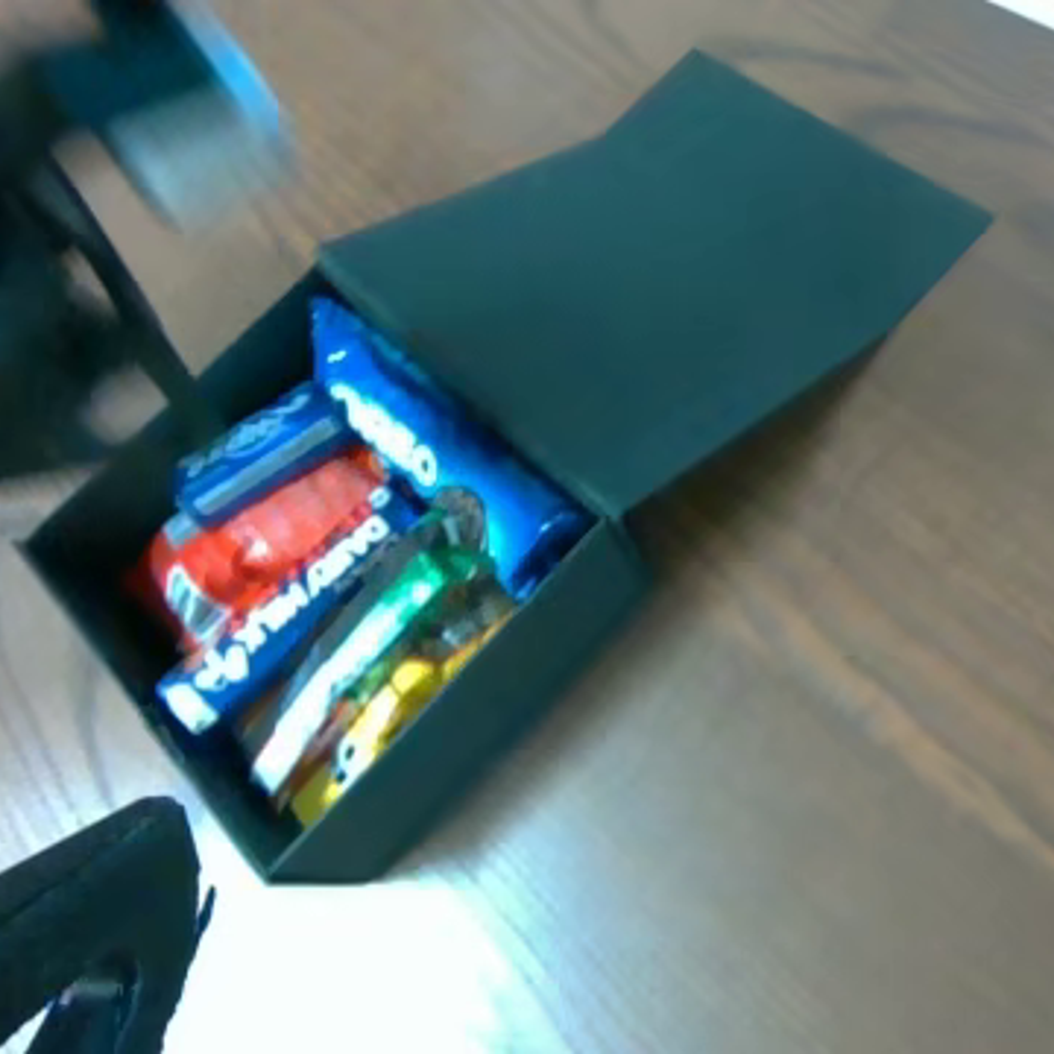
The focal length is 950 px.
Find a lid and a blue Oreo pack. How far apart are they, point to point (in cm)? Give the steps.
Lid: pixel (648, 282), depth: about 44.5 cm
Blue Oreo pack: pixel (519, 516), depth: about 36.3 cm
Offset in the image plane: about 12.1 cm
Depth offset = 44.5 - 36.3 = 8.2 cm
Total distance = sqrt(offset in the image plane^2 + depth offset^2) = sqrt(12.1^2 + 8.2^2) = 14.6 cm
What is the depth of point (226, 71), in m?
0.241
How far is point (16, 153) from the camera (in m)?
0.238
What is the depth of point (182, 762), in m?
0.355
